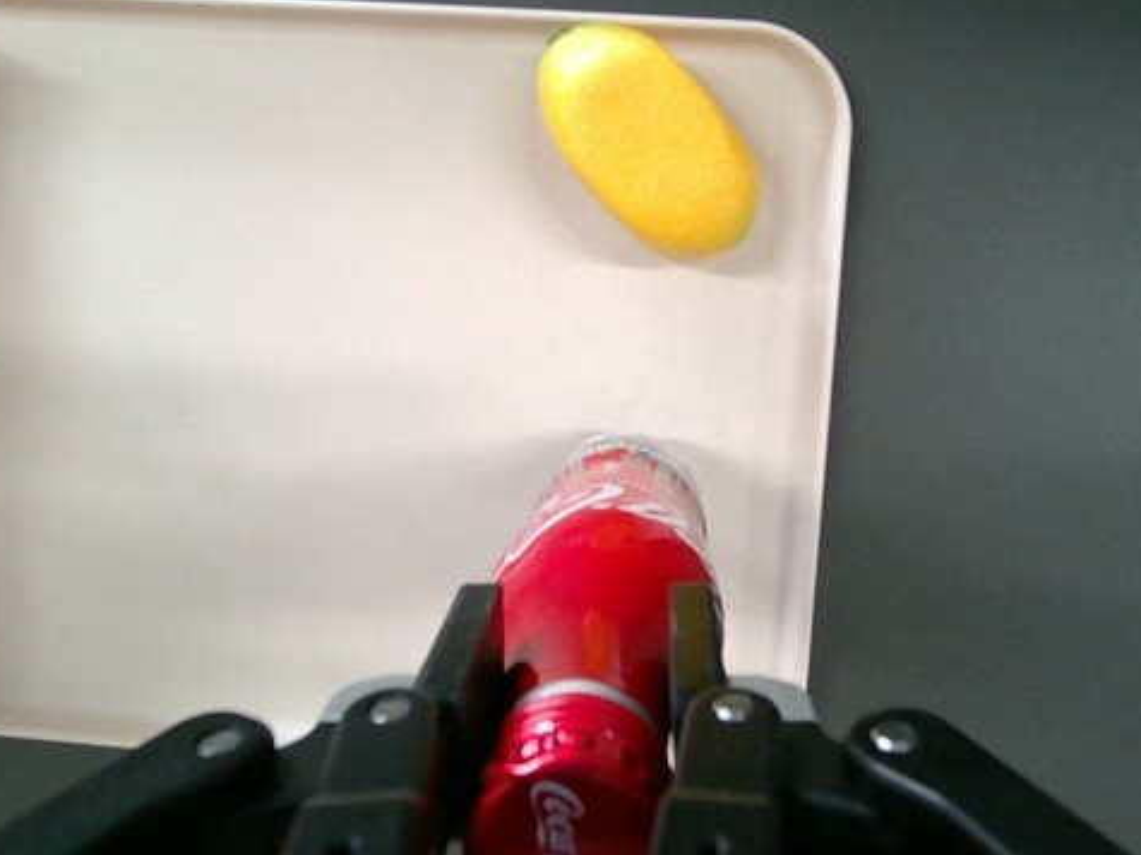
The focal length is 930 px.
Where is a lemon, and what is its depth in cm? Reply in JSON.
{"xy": [637, 126], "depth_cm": 27.3}
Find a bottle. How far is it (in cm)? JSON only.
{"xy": [575, 779], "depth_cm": 11.1}
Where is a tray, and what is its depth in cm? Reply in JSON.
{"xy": [291, 306], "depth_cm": 32.6}
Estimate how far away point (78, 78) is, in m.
0.322
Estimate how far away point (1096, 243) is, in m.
0.315
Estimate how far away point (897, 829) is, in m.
0.094
